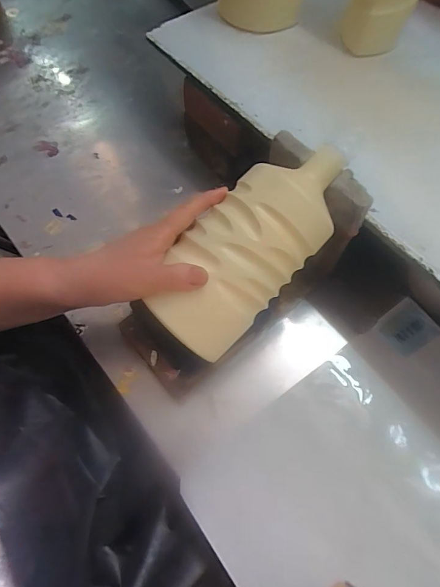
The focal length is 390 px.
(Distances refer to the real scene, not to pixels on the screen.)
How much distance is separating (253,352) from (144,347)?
0.399 feet

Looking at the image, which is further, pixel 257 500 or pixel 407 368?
pixel 407 368

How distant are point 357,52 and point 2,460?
58.0 centimetres

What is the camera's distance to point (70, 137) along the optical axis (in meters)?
0.56

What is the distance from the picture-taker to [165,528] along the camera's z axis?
1.201ft

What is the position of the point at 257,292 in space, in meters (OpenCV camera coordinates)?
(0.033, -0.001, 0.348)

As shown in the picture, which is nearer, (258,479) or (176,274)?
(176,274)

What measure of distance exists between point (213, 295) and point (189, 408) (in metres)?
0.15

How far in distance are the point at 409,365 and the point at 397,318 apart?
0.06 metres

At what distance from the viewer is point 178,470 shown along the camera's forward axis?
15.47 inches

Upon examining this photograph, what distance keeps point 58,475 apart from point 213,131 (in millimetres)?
418

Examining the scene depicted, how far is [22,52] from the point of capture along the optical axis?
614 millimetres

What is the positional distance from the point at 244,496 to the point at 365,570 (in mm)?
124

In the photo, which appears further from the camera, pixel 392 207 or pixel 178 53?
pixel 178 53

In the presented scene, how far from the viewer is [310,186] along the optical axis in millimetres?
352

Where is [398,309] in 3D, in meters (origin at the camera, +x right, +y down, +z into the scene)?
(0.202, 0.018, 0.448)

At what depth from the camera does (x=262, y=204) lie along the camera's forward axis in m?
0.34

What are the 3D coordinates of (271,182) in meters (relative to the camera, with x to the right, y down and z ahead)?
(0.046, -0.102, 0.351)

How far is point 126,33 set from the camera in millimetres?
653

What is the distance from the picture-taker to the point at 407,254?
1.209ft

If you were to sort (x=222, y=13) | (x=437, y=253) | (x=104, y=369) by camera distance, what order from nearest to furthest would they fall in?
(x=437, y=253) → (x=104, y=369) → (x=222, y=13)

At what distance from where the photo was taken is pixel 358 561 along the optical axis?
371mm

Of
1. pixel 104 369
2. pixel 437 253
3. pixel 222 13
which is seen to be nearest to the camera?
pixel 437 253
